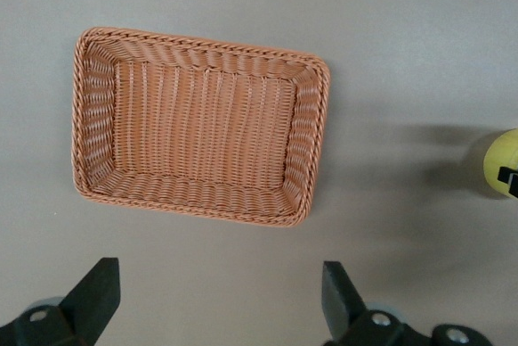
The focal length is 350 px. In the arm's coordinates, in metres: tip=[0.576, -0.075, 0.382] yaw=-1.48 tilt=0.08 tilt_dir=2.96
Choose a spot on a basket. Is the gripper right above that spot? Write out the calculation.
Basket: at (196, 127)
Spot straight below the gripper: (241, 149)
Offset right in the picture ≈ -0.070 m
Offset up in the picture ≈ 0.035 m
Picture right, in the arm's axes = (cos(yaw), sin(yaw)) = (cos(-1.48), sin(-1.48)) = (0.091, -0.996)
Picture up, in the arm's axes = (-sin(yaw), cos(yaw)) = (0.996, 0.091)
Move = offset right * picture right + offset up * picture up = -0.070 * (0.091, -0.996) + 0.035 * (0.996, 0.091) = (0.028, 0.073) m
New position = tip + move = (0.576, -0.075) + (0.028, 0.073) = (0.604, -0.002) m
Length of the move = sqrt(0.028^2 + 0.073^2) = 0.078 m
Lined up (within 0.02 m)? 0.078 >= 0.02, so no
